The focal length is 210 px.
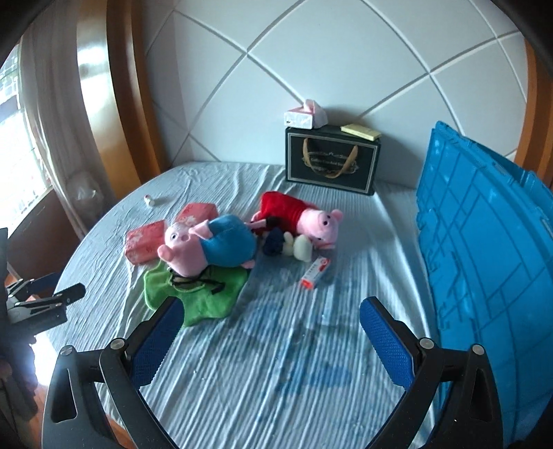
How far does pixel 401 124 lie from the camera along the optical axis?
52.0cm

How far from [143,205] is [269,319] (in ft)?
1.855

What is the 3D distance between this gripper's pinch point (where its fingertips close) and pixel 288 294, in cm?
26.3

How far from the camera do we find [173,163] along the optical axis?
897 mm

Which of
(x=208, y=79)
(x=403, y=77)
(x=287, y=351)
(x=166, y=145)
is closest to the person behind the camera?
(x=287, y=351)

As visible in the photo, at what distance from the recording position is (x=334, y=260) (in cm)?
43.3

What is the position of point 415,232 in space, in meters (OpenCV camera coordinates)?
(0.383, -0.006, 0.477)

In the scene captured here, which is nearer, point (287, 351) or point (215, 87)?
point (287, 351)

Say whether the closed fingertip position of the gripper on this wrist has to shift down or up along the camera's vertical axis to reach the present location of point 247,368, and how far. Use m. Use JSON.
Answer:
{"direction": "down", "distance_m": 0.172}

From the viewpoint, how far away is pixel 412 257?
419 millimetres

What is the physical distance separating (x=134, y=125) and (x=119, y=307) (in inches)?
29.05

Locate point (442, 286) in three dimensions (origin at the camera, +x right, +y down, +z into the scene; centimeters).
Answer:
(28.0, 8.4, 25.9)

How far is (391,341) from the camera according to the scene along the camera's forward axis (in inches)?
2.85

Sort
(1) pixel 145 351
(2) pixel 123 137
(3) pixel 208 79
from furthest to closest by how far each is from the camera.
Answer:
(2) pixel 123 137 → (3) pixel 208 79 → (1) pixel 145 351

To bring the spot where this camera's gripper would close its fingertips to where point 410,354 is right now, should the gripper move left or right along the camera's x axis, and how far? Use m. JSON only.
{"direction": "right", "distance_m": 0.051}

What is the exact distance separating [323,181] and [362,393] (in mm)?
560

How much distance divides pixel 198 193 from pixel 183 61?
21.11 inches

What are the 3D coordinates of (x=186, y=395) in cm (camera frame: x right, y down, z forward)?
(-13.5, 25.2, 24.3)

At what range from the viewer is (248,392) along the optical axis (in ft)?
0.834

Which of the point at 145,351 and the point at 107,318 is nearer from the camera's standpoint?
the point at 145,351

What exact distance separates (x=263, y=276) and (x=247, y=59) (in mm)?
668

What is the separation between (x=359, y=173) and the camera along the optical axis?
0.565 meters

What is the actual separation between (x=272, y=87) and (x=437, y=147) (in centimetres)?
52.5

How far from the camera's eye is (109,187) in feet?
3.479

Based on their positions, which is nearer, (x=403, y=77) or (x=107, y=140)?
(x=403, y=77)

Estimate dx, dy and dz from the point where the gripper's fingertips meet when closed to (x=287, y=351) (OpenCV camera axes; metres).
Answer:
(0.024, 0.148, 0.174)

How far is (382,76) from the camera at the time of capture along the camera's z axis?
0.441m
